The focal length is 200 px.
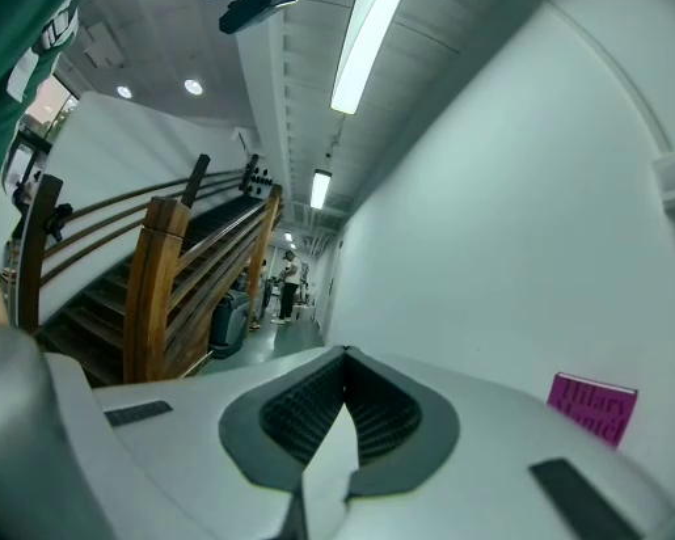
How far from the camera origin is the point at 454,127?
748 millimetres

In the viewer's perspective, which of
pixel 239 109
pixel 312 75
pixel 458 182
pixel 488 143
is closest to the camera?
pixel 488 143

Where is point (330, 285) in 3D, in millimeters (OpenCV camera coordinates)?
(-125, 288, 3736)

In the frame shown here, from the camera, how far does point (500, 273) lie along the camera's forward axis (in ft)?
1.572

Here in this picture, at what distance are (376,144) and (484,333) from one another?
77.29 inches

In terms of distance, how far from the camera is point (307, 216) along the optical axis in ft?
11.978

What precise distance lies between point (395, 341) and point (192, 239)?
318.8cm

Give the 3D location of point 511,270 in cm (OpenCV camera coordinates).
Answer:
(48.4, 1.1, 43.8)

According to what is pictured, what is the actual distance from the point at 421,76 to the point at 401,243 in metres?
1.197

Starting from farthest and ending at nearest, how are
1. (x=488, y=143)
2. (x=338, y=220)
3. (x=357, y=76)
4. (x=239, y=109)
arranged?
(x=338, y=220), (x=239, y=109), (x=357, y=76), (x=488, y=143)

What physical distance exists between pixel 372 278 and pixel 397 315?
570 mm

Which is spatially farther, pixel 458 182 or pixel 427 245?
pixel 427 245

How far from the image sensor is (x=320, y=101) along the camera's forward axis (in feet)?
4.434

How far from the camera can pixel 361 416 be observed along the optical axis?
8.6 centimetres

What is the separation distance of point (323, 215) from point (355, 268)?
1.833m

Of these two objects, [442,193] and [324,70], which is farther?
[324,70]

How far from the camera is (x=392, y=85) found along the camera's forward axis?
106.2 cm

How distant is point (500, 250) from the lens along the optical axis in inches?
19.15

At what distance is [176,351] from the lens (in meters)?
1.181

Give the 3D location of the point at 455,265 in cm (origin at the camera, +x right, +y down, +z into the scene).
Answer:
(45.2, -1.2, 68.5)

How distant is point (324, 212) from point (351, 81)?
9.086 feet

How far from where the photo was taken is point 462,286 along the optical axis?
633mm

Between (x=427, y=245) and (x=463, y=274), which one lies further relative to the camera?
(x=427, y=245)
